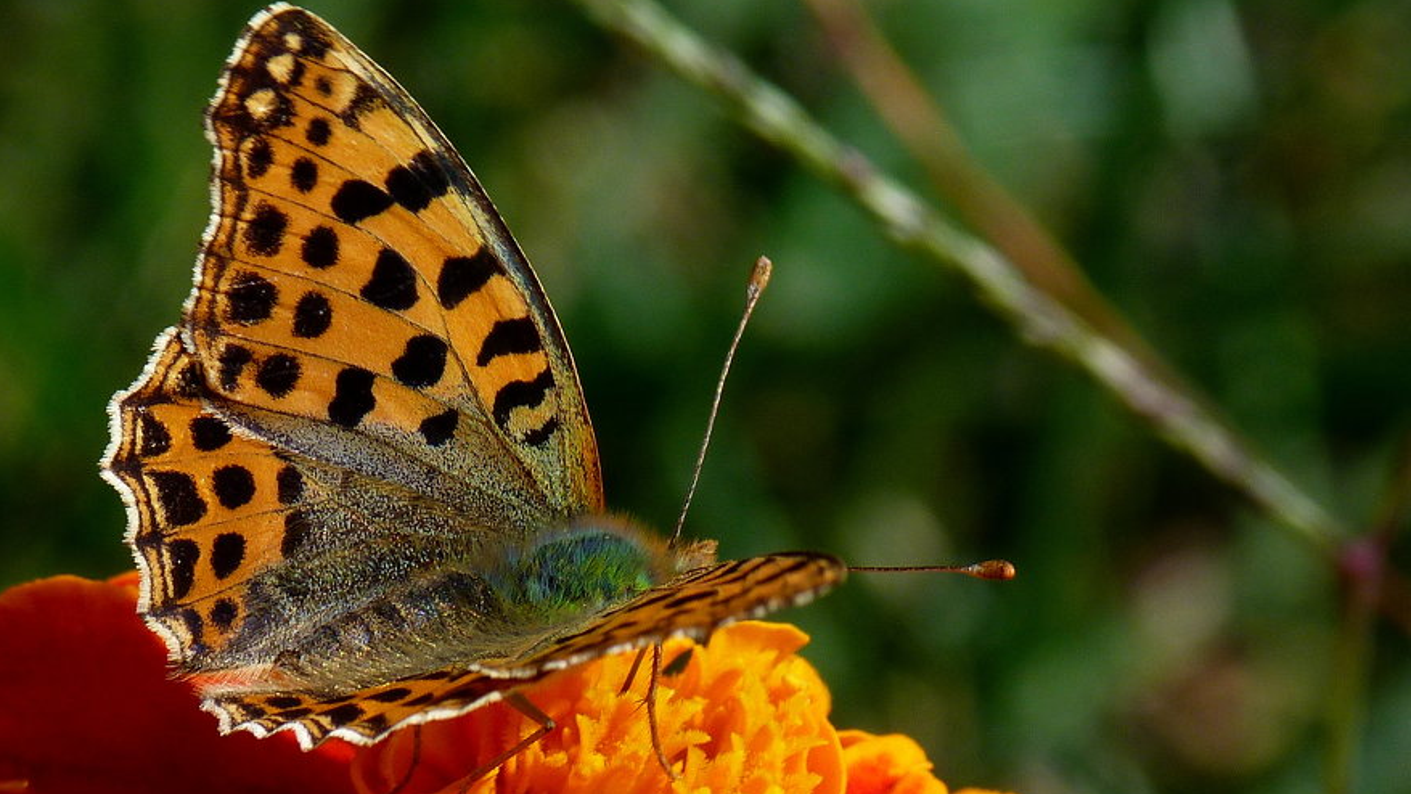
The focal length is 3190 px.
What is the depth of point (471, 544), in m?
0.135
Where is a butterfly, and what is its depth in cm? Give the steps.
Pixel: (378, 429)
Edges: (229, 60), (489, 701)
Size in pixels = √((489 − 229)² + (701 − 60)²) = 692 px
Actual size ≈ 2.8 cm
Depth = focal length × actual size ÷ size in pixels = 3190 × 2.8 ÷ 692 = 12.9 cm
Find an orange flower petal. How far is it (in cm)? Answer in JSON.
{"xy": [85, 756], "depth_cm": 12.0}
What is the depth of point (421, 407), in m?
0.132
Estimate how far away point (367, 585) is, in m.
0.131
